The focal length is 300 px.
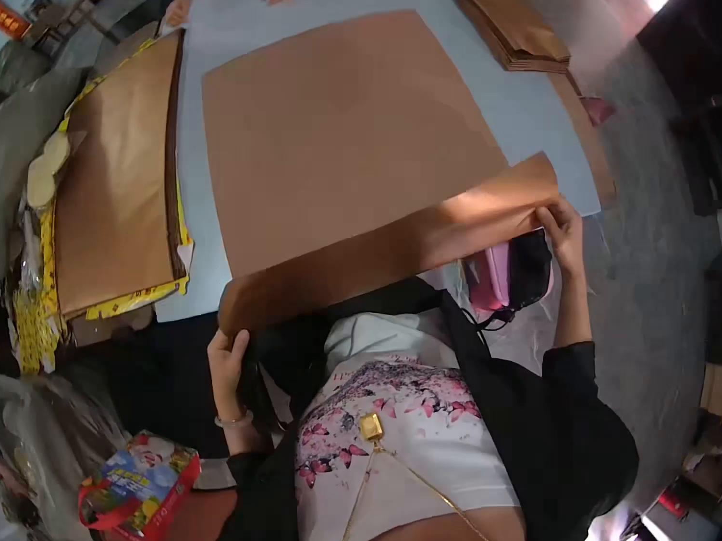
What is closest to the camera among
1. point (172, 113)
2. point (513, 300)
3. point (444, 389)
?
point (444, 389)

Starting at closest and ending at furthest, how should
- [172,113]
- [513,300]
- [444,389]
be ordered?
[444,389]
[172,113]
[513,300]

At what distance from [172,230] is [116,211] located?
194mm

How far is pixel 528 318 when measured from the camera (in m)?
0.961

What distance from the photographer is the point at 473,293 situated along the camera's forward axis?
961 millimetres

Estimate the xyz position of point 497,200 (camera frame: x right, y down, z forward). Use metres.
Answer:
(0.148, -0.075, 0.288)

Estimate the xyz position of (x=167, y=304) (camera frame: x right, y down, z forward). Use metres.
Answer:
(-0.356, 0.063, 0.457)

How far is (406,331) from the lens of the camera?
44.6 cm

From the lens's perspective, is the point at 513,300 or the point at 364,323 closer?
the point at 364,323

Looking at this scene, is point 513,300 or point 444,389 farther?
point 513,300

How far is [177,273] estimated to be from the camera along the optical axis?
1.479ft

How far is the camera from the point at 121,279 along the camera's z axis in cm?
46.4

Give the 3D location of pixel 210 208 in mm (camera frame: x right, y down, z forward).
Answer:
(-258, -108, 454)

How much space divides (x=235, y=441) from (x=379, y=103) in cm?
60.5

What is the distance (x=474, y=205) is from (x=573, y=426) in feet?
1.349

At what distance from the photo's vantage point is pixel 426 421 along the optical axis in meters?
0.221

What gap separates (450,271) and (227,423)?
81.4cm

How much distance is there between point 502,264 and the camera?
777 millimetres

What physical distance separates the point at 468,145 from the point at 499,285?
481 mm

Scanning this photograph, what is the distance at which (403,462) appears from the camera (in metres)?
0.196

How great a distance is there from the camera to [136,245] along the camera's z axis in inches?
17.89

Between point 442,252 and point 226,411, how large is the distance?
0.396 meters
